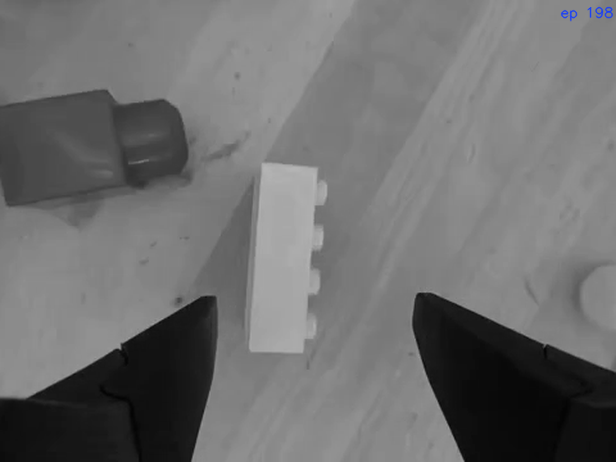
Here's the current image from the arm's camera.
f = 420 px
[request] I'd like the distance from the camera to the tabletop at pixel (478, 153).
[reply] approximately 186 mm
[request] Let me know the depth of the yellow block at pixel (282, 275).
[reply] approximately 140 mm
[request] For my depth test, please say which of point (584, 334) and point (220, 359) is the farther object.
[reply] point (584, 334)
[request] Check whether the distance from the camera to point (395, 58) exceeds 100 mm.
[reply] yes
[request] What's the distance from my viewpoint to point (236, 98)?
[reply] approximately 165 mm
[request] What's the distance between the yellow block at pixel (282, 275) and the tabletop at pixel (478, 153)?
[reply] approximately 105 mm
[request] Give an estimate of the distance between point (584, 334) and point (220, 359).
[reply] approximately 166 mm
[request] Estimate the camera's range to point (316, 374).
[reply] approximately 176 mm
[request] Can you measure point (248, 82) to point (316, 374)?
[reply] approximately 124 mm
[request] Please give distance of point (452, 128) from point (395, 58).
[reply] approximately 38 mm
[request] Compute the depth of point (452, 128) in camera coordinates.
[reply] approximately 183 mm
